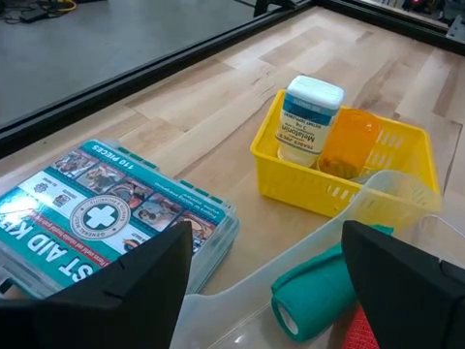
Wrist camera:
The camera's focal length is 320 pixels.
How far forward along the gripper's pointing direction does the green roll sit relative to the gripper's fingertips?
7.0 cm
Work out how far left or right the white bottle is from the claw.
right by 4.8 cm
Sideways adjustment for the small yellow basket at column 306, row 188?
right by 4.4 cm
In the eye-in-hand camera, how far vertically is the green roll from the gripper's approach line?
down by 7.9 cm
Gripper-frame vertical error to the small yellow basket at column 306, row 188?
down by 4.2 cm
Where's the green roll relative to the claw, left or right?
right
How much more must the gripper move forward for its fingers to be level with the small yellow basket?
14.5 cm
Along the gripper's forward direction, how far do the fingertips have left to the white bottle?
17.7 cm
